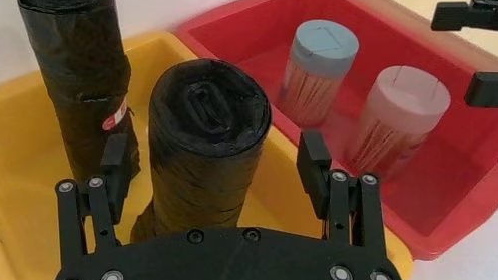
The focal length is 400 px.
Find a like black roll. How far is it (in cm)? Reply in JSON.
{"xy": [79, 42], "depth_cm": 18.9}
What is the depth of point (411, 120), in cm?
26.7
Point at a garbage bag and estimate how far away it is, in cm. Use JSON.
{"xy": [204, 117], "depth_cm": 14.0}
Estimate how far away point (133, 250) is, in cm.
12.0
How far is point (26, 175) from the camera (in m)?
0.304
